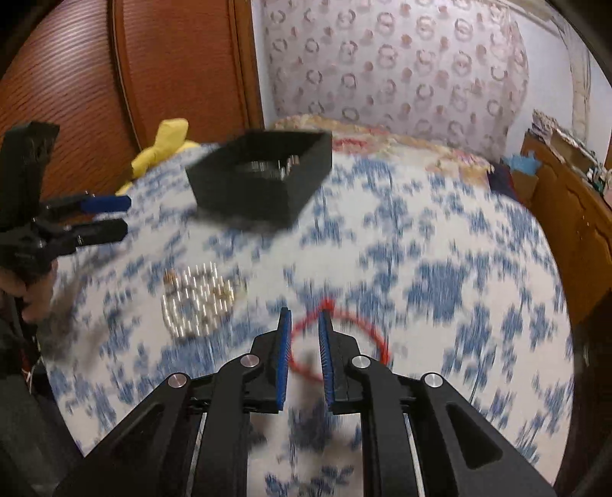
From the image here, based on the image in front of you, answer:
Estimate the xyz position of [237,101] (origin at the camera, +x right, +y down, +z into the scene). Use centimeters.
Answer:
(-39.0, -90.3, 110.6)

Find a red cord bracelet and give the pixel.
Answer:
[327,304]

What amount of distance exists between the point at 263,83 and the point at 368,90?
99.5 cm

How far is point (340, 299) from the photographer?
6.64 inches

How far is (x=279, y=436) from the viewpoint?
0.107m

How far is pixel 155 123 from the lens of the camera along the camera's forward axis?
0.718 meters

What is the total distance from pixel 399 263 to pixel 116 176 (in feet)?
3.338

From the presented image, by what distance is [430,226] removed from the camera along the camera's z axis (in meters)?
0.215

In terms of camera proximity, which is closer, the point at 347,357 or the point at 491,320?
the point at 347,357

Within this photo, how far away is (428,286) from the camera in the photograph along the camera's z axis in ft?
0.553

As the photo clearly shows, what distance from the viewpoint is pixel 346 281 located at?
0.179 m

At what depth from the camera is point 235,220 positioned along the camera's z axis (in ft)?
0.795

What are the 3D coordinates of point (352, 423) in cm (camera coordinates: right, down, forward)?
(2.7, 9.5, 11.0)

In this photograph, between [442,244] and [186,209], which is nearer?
[442,244]

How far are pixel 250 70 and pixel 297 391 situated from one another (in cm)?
170.6

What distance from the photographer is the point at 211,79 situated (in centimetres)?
87.1

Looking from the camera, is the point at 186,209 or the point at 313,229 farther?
the point at 186,209

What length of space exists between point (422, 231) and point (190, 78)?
1.171 meters
